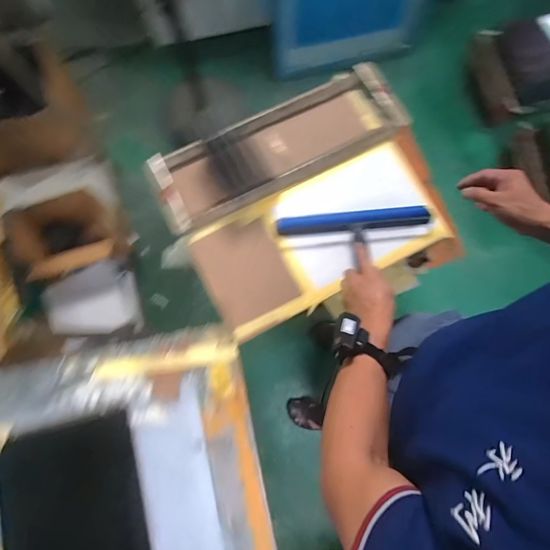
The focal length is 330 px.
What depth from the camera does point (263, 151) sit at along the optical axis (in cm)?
68.6

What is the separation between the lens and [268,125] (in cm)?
72.8

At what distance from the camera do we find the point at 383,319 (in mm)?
490

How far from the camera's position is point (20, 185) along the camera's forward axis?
138.0 cm

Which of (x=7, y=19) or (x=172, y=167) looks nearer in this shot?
(x=172, y=167)

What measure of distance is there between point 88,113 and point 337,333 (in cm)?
145.2

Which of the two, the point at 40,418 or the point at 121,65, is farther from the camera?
the point at 121,65

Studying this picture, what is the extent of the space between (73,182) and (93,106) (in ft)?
1.09

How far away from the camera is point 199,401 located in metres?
0.53

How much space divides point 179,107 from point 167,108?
0.06 metres

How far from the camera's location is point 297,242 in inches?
26.33

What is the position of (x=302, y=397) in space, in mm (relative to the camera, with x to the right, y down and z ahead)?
(113, 503, 1354)

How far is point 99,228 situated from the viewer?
1204 millimetres

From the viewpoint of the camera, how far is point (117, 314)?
122.6 cm

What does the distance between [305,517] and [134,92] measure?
186.7 cm

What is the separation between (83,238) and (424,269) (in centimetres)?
114.9

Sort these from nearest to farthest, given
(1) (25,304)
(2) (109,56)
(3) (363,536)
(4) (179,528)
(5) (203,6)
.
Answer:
(3) (363,536) < (4) (179,528) < (1) (25,304) < (5) (203,6) < (2) (109,56)

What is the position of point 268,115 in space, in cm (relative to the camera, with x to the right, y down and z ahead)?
(-1.5, -34.7, 71.8)

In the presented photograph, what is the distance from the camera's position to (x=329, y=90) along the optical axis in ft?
2.43

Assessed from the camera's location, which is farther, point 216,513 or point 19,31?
point 19,31

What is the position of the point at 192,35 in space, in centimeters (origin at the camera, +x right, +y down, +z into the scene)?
(-33.8, -97.7, 135.1)

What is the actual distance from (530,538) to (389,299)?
14.37 inches

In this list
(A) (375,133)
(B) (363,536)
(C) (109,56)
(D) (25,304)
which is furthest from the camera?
(C) (109,56)
